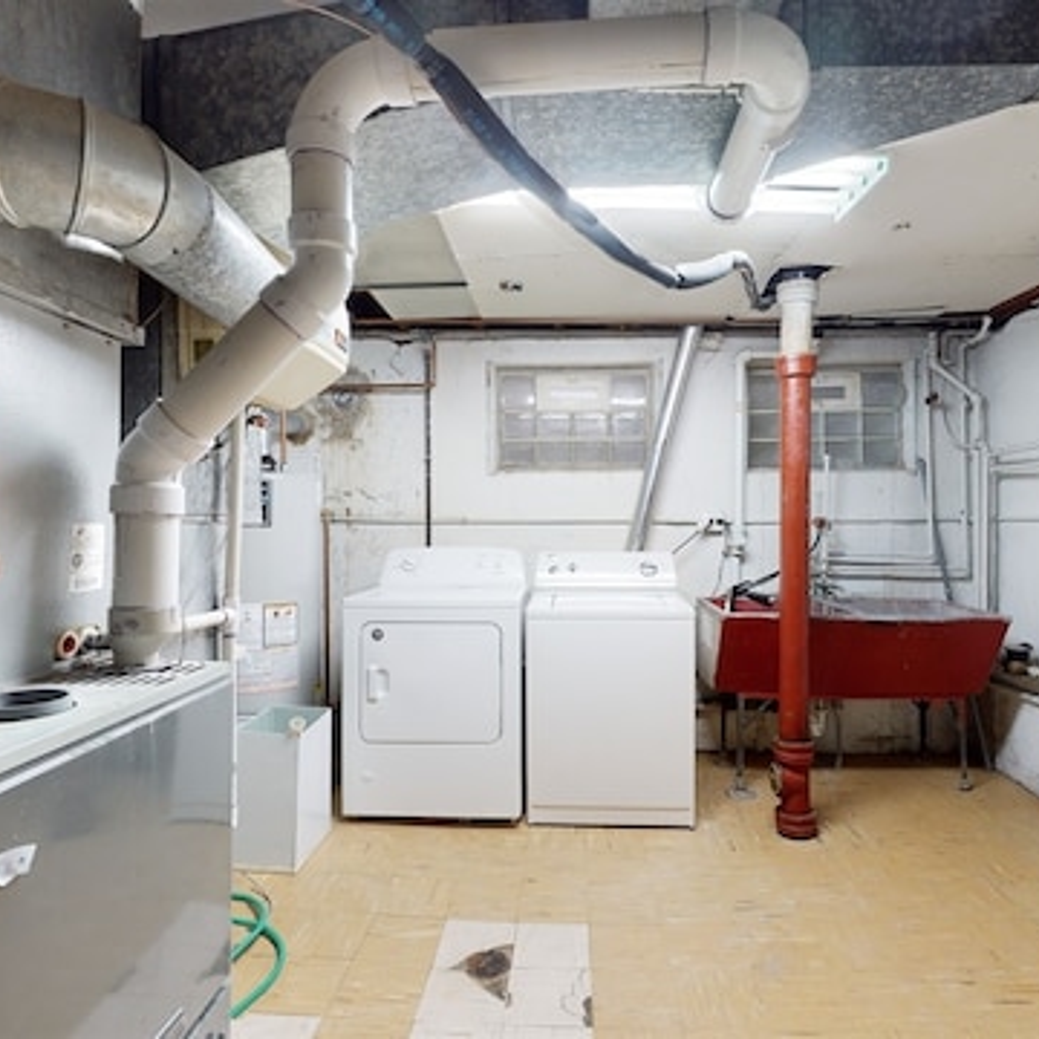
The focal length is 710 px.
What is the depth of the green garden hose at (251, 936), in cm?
206.8
